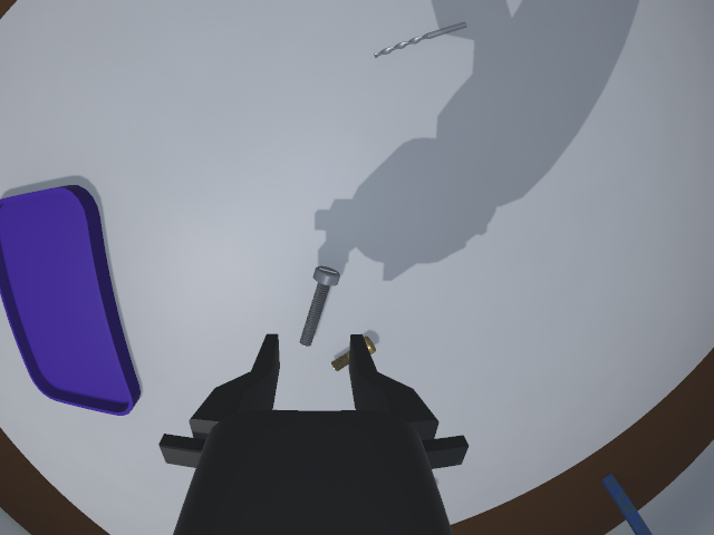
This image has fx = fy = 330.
Can you measure the tray at (61,298) to the bolt at (325,281)? Reply in plain English.
=> ~20.5cm
Compute the depth of the tray at (61,298) in camera coordinates. Reply in plain English.
=> 18.0cm.
How far away does the bolt at (325,281) sit from the point where this was shot? Reply in plain English.
=> 18.5cm or so.
whats closer to the camera the spot at (40,426) or the spot at (77,145)
Reply in plain English.
=> the spot at (77,145)
